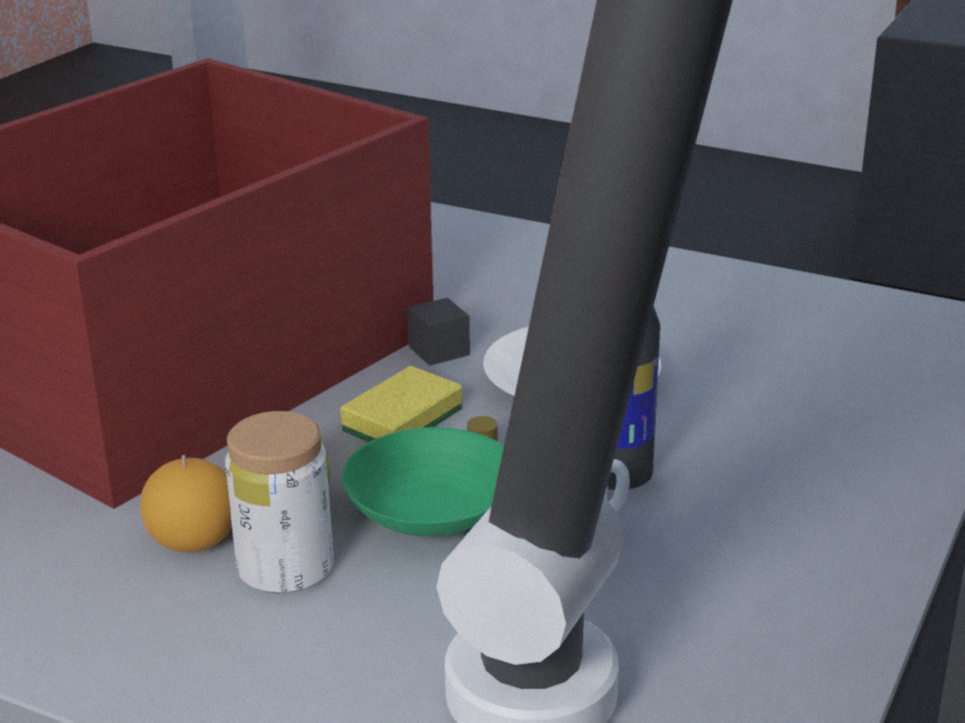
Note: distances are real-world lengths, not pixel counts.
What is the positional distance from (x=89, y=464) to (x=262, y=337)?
18.4 cm

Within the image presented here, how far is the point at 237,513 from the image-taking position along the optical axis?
111.6 centimetres

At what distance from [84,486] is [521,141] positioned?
259.3 cm

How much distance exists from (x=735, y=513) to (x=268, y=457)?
38.7cm

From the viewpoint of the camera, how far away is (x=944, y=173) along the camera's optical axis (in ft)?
9.374

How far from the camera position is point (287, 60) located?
13.745 ft

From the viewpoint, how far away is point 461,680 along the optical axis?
1.001 meters

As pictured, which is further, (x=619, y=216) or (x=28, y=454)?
(x=28, y=454)

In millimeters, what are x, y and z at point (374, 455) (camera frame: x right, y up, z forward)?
(-89, -77, 1259)

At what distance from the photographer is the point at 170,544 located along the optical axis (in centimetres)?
116.3

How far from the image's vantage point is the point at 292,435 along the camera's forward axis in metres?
1.108

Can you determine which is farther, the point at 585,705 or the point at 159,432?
the point at 159,432

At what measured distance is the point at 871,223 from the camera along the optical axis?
2.966m

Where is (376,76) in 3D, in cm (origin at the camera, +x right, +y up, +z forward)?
(-28.2, 75.8, 407.2)

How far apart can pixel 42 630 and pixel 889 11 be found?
2.722m

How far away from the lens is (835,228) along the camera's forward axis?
3.258 m

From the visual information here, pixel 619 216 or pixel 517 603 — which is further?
pixel 517 603
